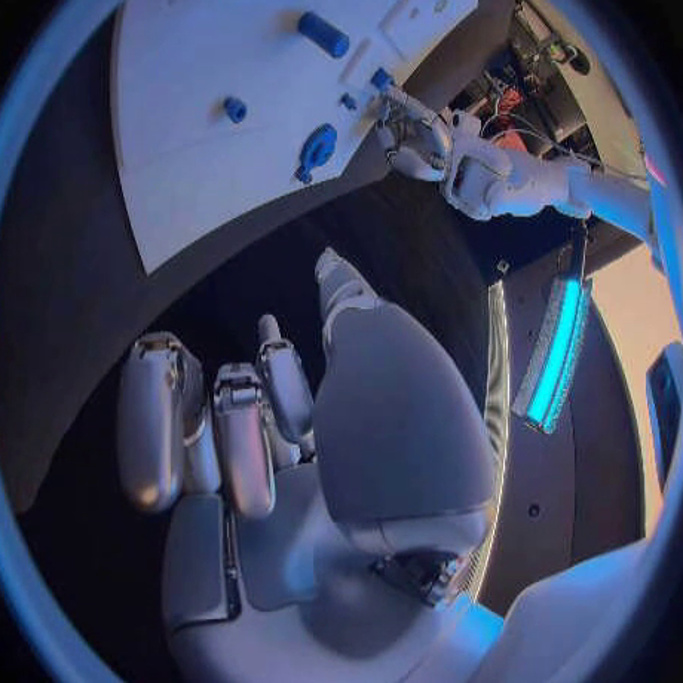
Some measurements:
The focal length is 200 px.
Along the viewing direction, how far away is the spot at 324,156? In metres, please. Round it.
0.24
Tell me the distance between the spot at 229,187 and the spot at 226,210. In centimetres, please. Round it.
3
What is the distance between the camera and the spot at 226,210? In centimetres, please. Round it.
20
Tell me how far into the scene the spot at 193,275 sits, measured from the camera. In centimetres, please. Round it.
24
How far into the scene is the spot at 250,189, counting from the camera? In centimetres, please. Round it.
20
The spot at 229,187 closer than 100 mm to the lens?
no
